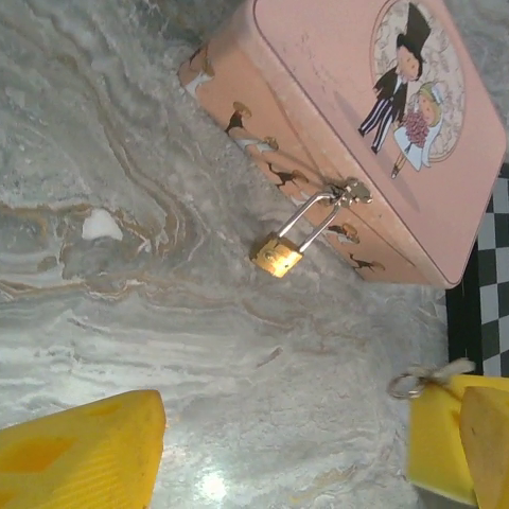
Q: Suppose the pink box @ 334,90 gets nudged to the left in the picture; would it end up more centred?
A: Yes.
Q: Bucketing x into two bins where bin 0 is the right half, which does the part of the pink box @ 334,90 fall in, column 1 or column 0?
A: Column 0.
